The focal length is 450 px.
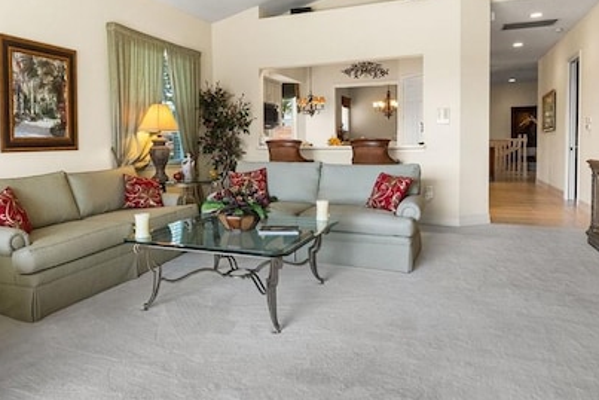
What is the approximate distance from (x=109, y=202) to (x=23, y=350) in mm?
1953

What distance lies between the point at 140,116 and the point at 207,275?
8.06 ft

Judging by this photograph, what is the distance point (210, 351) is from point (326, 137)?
8707 millimetres

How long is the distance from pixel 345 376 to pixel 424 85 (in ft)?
15.5

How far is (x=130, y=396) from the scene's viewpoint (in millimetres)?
2036

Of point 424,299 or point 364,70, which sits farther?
point 364,70

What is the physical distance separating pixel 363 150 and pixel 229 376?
174 inches

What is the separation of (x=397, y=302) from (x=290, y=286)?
2.62 ft

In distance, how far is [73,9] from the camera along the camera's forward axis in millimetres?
4215

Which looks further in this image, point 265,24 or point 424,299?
point 265,24

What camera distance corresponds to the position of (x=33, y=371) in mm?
2211

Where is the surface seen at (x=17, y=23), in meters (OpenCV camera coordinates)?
(-2.49, -1.55, 3.66)

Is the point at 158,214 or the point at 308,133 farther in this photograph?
the point at 308,133

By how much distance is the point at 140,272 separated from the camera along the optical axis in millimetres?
3749

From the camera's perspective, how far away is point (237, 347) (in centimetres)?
253

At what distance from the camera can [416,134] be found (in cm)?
942

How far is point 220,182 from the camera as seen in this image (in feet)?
19.9

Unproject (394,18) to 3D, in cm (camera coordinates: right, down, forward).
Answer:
(127, -246, 606)

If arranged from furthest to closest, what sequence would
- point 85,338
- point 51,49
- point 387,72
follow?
1. point 387,72
2. point 51,49
3. point 85,338

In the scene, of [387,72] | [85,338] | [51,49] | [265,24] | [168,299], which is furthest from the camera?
[387,72]

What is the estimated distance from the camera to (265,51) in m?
6.66

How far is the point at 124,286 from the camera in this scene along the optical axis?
349 cm

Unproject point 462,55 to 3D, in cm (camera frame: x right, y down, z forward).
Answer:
(206, -185, 584)
